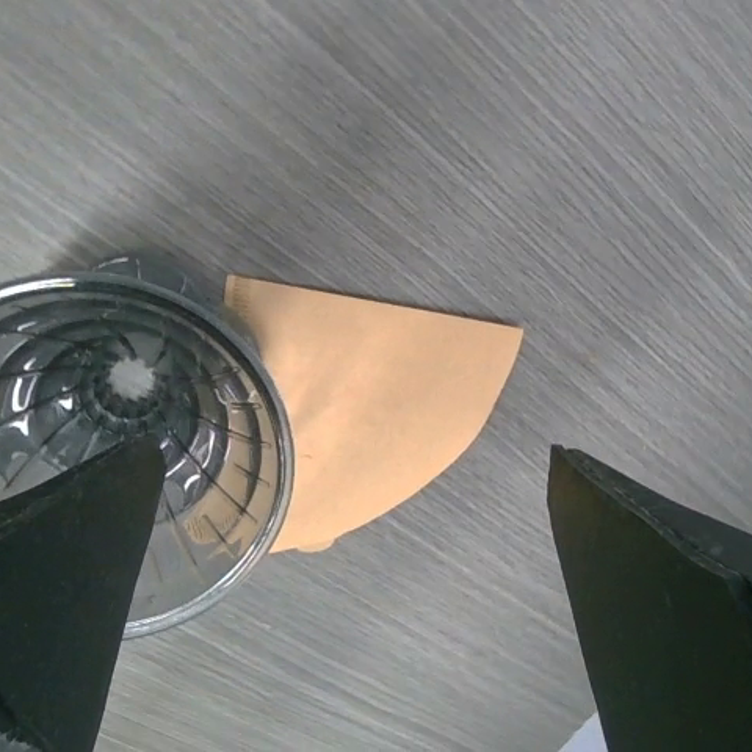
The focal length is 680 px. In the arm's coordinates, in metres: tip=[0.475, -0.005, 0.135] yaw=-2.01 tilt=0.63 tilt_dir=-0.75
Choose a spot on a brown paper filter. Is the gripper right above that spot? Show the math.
Brown paper filter: pixel (390, 372)
Spot straight below the gripper: (288, 337)
Gap right in the image ≈ 0.041 m
Gap up in the image ≈ -0.016 m
Image right, in the arm's axes = (cos(yaw), sin(yaw)) = (cos(-2.01), sin(-2.01)) = (-0.425, -0.905)
Image up, in the arm's axes = (-sin(yaw), cos(yaw)) = (0.905, -0.425)
Move = gap right × image right + gap up × image up = 0.041 × (-0.425, -0.905) + (-0.016) × (0.905, -0.425) = (-0.032, -0.030) m
Goal = tip + move = (0.475, -0.005) + (-0.032, -0.030) = (0.443, -0.035) m
Length of the move = √((-0.032)² + (-0.030)²) = 0.044 m
Lined up (within 0.02 m)? 0.044 ≥ 0.02, so no
